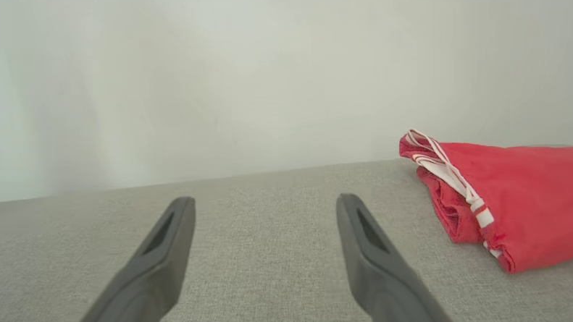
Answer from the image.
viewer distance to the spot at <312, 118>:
581 millimetres.
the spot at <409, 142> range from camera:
389 millimetres.
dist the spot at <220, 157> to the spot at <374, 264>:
547 millimetres.
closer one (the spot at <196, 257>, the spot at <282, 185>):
The spot at <196, 257>.
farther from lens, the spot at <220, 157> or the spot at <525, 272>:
The spot at <220, 157>.
